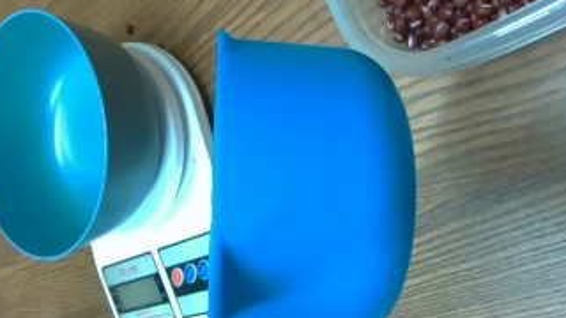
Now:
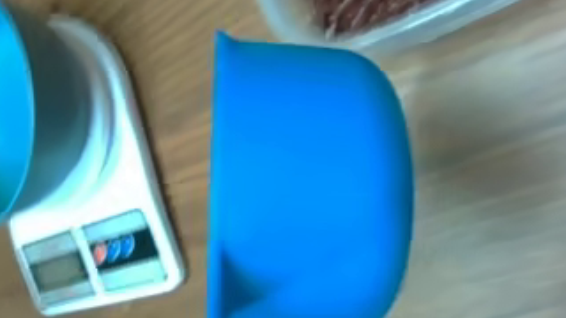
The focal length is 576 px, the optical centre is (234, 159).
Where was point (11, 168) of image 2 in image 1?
[88, 192]
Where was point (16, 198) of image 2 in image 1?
[94, 221]
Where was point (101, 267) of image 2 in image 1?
[179, 289]
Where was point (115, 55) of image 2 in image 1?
[187, 77]
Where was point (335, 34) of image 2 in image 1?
[418, 42]
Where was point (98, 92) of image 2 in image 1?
[171, 115]
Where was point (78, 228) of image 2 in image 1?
[156, 250]
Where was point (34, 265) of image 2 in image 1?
[115, 286]
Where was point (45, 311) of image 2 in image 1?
out of view
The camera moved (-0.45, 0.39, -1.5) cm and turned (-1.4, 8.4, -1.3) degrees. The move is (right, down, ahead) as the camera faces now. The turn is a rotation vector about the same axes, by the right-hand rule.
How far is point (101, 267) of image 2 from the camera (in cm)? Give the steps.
In image 1: (179, 289)
Lens distortion: small
Without the rotation = (179, 289) rotated by (1.4, -8.4, 1.3) degrees = (90, 275)
Disparity in x = 90 − 101 = -11 px
Pixels from centre = 90 − 234 = -144 px
Depth = (focal length × move right − pixels from centre × move ahead) ÷ disparity = (576 × (-0.45) − (-144) × (-1.5)) ÷ (-11) = (-259.2 − 216) ÷ (-11) = -475.2 ÷ (-11) = 43.2 cm
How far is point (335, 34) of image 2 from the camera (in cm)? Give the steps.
In image 1: (418, 42)
Lens distortion: small
Without the rotation = (418, 42) rotated by (1.4, -8.4, 1.3) degrees = (332, 35)
Disparity in x = 332 − 335 = -3 px, too small to triangulate
Depth ≈ 28.6 cm
